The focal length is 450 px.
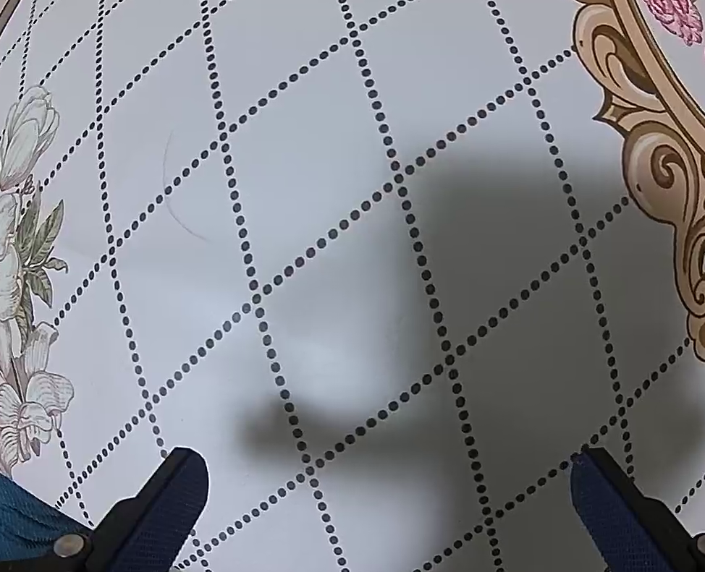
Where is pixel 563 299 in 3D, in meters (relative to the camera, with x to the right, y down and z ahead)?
(0.074, 0.004, 0.143)

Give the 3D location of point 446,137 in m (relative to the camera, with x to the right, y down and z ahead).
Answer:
(0.033, -0.054, 0.150)

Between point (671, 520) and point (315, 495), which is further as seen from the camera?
point (315, 495)

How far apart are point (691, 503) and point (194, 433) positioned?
8.25 inches

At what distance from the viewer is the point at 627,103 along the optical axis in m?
0.142

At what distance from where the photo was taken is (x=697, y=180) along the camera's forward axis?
0.451ft

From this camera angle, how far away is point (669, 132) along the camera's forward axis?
0.458 ft

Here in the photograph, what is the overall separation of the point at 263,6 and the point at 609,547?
224 mm

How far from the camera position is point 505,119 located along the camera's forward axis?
0.148 metres

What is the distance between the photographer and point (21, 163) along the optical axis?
174 millimetres

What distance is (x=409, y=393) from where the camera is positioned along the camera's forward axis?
147 millimetres

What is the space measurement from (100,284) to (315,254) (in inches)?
3.68

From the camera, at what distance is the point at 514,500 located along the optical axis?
0.141 meters

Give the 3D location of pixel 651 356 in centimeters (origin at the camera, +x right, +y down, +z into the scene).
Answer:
(11.2, 2.5, 13.7)

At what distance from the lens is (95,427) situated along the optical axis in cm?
16.2

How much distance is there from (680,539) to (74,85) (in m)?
0.276

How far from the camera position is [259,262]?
6.13 inches

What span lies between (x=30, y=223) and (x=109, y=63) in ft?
0.275

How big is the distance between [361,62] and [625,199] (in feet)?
0.369

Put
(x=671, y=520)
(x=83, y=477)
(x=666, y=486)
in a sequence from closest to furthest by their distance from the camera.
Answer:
(x=671, y=520) → (x=666, y=486) → (x=83, y=477)

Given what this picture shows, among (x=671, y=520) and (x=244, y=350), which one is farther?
(x=244, y=350)

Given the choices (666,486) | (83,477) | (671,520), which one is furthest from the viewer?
(83,477)
